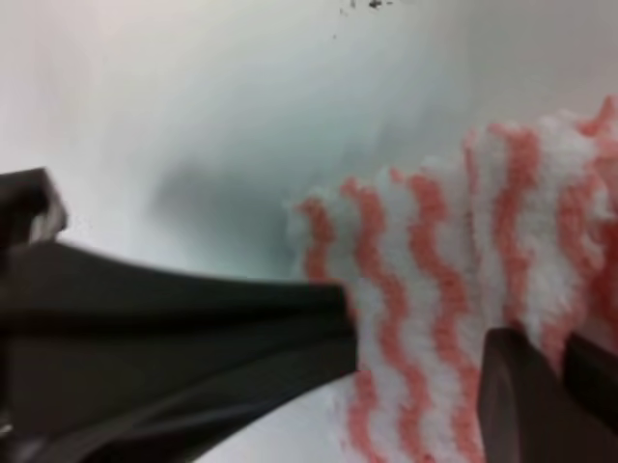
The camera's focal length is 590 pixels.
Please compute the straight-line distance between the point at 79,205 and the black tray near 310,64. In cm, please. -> Black tray not visible.
Estimate depth: the towel near 435,260. In cm, please. -> 13.8 centimetres.
